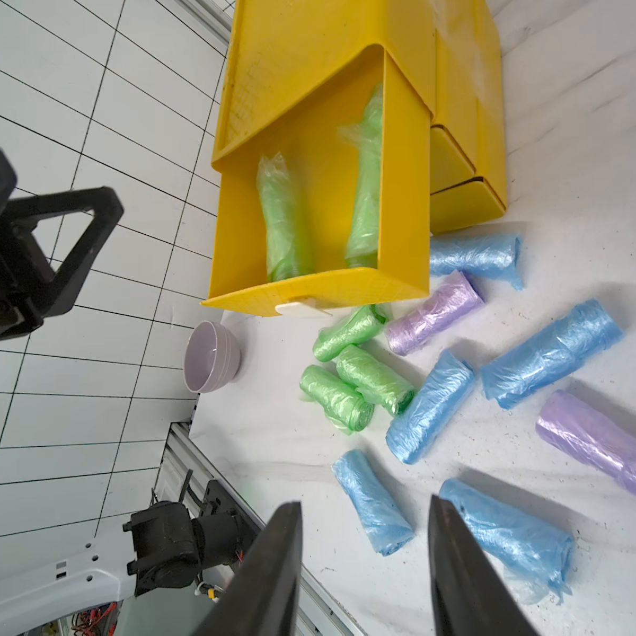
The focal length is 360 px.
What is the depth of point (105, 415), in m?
0.653
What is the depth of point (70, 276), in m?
0.203
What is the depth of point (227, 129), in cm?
31.4
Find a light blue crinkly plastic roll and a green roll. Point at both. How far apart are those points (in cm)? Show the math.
Light blue crinkly plastic roll: pixel (388, 528), depth: about 34.4 cm
Green roll: pixel (349, 412), depth: about 41.2 cm
Offset across the image: about 9.7 cm
Depth offset = 41.2 - 34.4 = 6.8 cm
Distance = sqrt(offset across the image^2 + depth offset^2) = sqrt(9.7^2 + 6.8^2) = 11.8 cm
